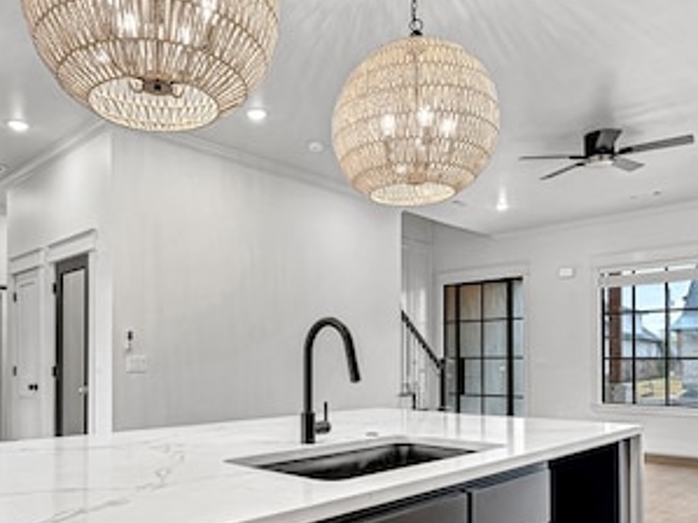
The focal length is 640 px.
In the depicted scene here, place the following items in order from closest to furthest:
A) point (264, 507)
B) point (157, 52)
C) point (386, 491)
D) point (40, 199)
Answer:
point (264, 507) → point (386, 491) → point (157, 52) → point (40, 199)

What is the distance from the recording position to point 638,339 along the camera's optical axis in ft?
26.2

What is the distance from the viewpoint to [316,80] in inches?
168

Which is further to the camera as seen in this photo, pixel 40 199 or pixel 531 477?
pixel 40 199

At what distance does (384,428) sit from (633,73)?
124 inches

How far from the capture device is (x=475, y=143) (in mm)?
2227

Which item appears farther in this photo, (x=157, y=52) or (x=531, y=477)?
(x=531, y=477)

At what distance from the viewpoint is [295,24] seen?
3.57 metres

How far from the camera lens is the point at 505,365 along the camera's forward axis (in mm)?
9134

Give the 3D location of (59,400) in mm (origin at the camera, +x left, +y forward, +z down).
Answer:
(2457, 5121, 1180)

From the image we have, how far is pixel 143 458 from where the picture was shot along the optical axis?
1.55 m

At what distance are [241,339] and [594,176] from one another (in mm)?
3756

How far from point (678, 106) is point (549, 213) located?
10.4 feet

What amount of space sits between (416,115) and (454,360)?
778cm

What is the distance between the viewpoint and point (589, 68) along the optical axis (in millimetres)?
4277

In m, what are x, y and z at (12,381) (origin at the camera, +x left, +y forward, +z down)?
(3.25, 5.83, 1.16)

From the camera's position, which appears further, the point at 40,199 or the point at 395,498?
the point at 40,199

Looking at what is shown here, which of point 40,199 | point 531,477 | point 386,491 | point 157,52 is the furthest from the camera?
point 40,199

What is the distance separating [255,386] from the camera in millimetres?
5438

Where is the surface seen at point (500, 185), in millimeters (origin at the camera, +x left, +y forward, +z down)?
(-1497, 6833, -709)

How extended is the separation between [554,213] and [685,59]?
13.0ft

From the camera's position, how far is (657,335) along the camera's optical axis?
7885 millimetres

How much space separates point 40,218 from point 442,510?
5.10 m
